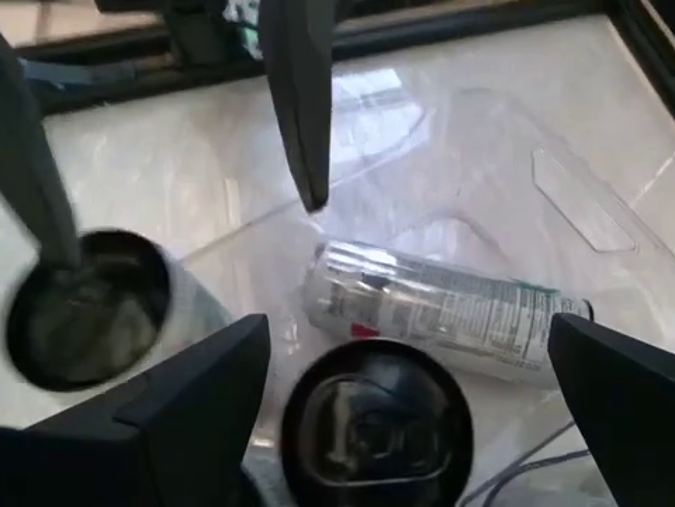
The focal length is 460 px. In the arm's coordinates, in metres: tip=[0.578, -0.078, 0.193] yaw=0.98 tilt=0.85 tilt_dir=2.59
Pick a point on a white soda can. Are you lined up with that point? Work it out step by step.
White soda can: at (468, 316)
Spot straight below the gripper: (400, 432)
Gap right in the image ≈ 0.038 m
Gap up in the image ≈ 0.056 m
Image right, in the arm's axes = (cos(yaw), sin(yaw)) = (cos(0.98), sin(0.98)) = (0.557, 0.830)
Image up, in the arm's axes = (-sin(yaw), cos(yaw)) = (-0.830, 0.557)
Move = gap right × image right + gap up × image up = 0.038 × (0.557, 0.830) + 0.056 × (-0.830, 0.557) = (-0.025, 0.063) m
Target = tip + move = (0.578, -0.078) + (-0.025, 0.063) = (0.553, -0.015) m
Length of the move = √((-0.025)² + 0.063²) = 0.068 m
Lined up (within 0.02 m)? 0.068 ≥ 0.02, so no
